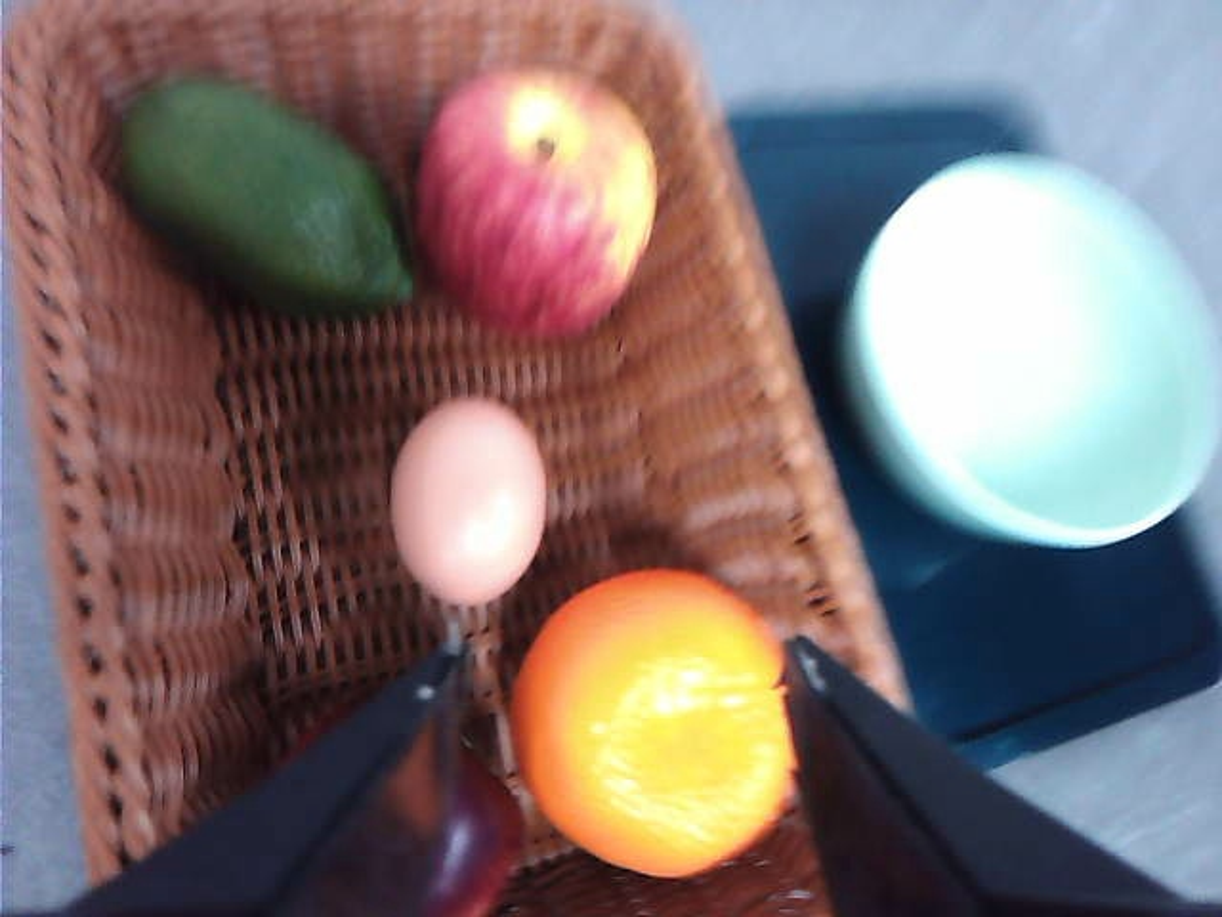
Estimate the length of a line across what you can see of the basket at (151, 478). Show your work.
Actual span ≈ 20.1 cm
Edge pixels: (35, 448), (773, 286)
Span in the image = √((773 - 35)² + (448 - 286)²) = 756 px
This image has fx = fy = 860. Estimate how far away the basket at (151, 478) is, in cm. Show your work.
Depth = focal length × actual span / span in the image = 860 × 20.1 / 756 = 22.9 cm
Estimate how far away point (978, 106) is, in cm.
40.2
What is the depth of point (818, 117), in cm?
36.9
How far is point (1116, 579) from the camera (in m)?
0.353
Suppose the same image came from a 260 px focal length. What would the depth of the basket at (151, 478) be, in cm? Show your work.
Depth = focal length × actual span / span in the image = 260 × 20.1 / 756 = 6.9 cm
